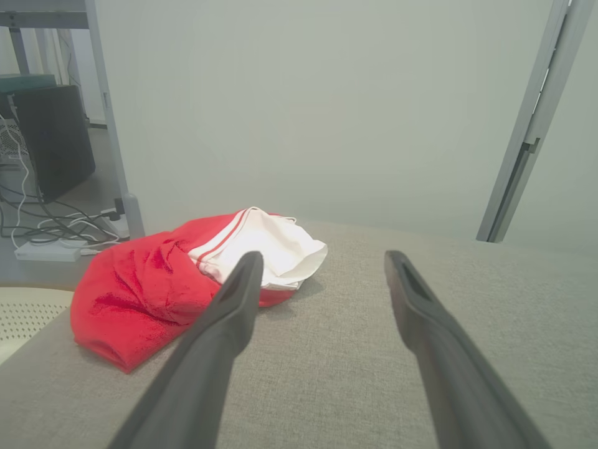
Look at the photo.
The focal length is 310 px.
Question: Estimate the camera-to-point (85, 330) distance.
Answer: 25 cm

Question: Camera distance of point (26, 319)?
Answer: 74 cm

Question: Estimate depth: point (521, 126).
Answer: 60 cm

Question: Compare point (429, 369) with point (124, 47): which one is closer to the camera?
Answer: point (429, 369)

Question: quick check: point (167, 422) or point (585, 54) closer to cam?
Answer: point (167, 422)

